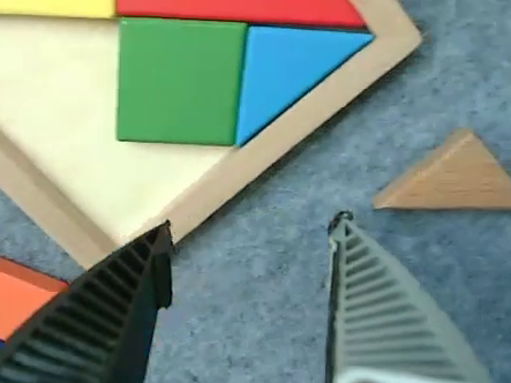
From the camera's view, the tan triangle near (458, 177) is not on which side of the green square: right or left?
=> Left
If you cut the photo in half but wanted to keep the part of the square wooden tray near (91, 188), which half would you throw away, left or right?
=> Right
Sweeping the green square away from the tan triangle near (458, 177) means moving it which way in the image, left or right?
=> Left
If the left half of the photo were blacked out, could you still see the part of the square wooden tray near (91, 188)?
=> No
